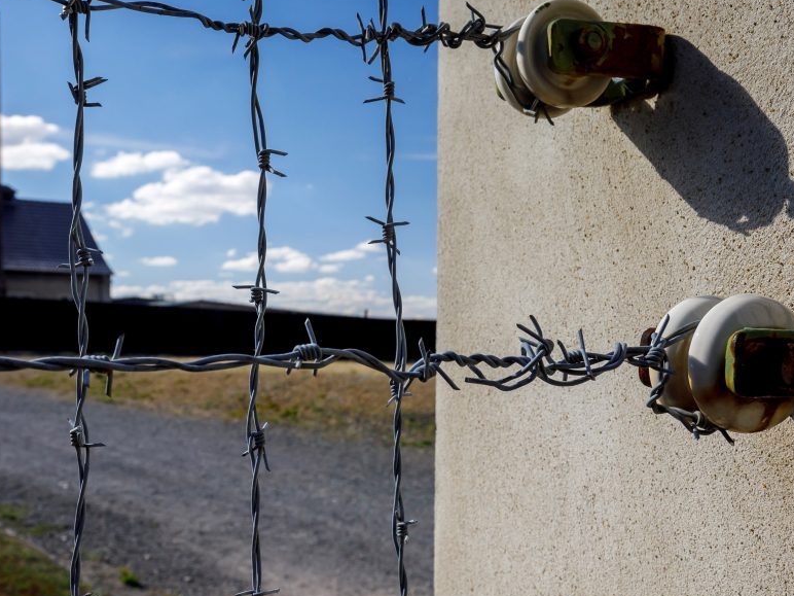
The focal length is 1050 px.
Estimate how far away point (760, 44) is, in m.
0.59
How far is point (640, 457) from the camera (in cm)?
61.1
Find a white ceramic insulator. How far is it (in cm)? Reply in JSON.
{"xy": [716, 364], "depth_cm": 57.6}
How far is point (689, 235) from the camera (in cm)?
60.1
